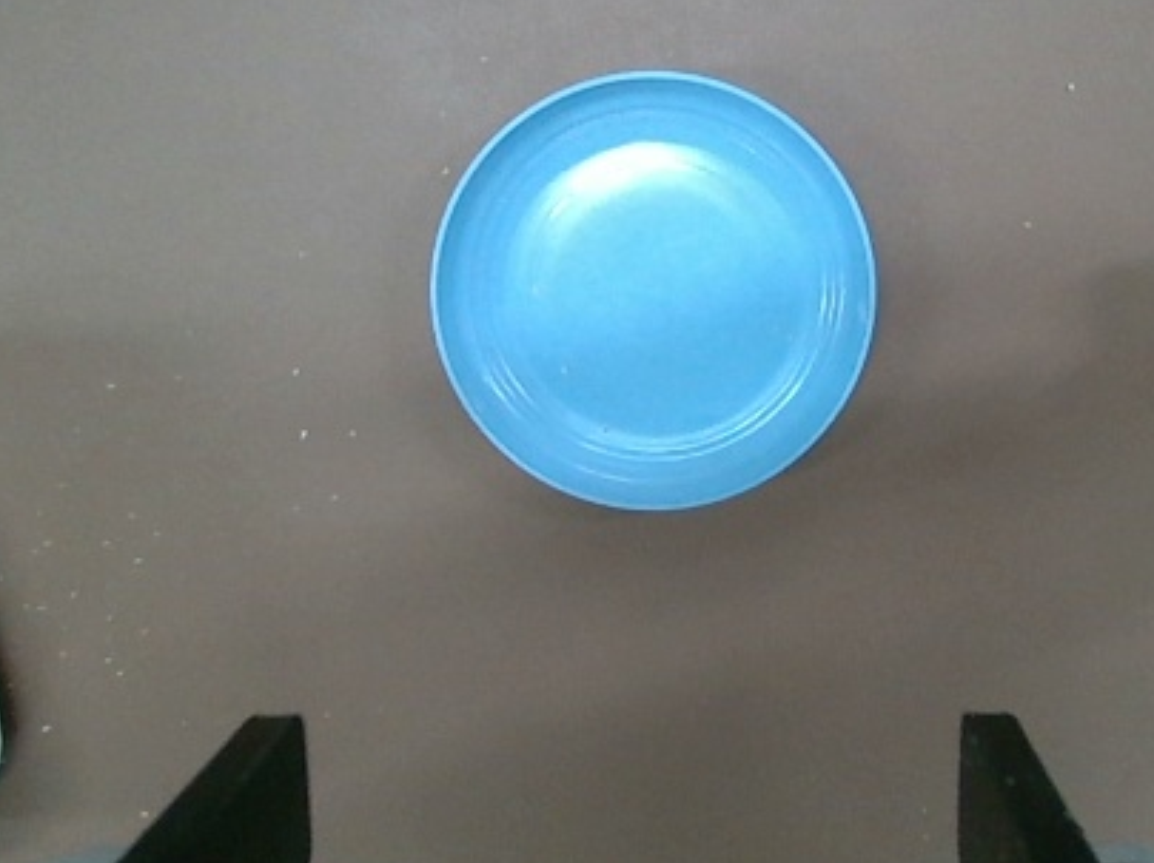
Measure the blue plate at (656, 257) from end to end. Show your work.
True size: about 19.8 cm
Edge pixels: (434, 290), (876, 290)
Apparent size = 876 - 434 = 442 px
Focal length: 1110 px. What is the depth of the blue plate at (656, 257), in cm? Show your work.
Distance = focal length * true size / apparent size = 1110 * 19.8 / 442 = 49.7 cm
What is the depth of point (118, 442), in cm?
51.7
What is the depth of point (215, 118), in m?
0.495
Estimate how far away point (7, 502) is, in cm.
51.8
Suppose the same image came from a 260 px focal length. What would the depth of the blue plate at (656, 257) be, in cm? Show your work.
Distance = focal length * true size / apparent size = 260 * 19.8 / 442 = 11.6 cm
